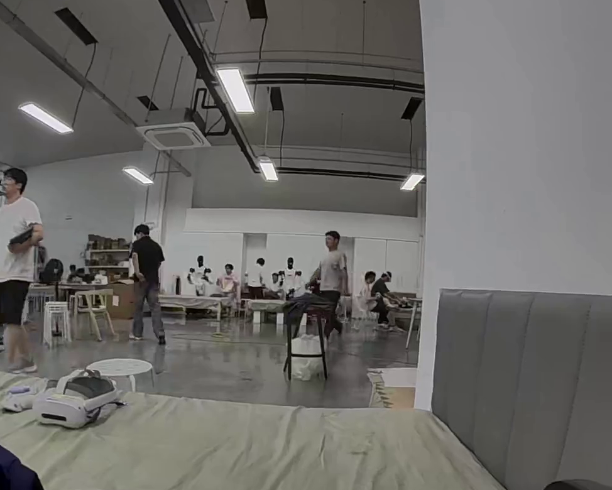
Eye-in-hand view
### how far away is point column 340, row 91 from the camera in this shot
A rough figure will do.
7.4 meters

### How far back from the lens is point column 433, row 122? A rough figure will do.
1.5 meters

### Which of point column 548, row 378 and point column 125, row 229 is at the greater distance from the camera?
point column 125, row 229

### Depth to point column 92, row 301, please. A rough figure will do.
4.8 meters

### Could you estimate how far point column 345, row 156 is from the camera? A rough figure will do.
8.2 meters

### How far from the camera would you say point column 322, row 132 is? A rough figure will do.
8.4 meters

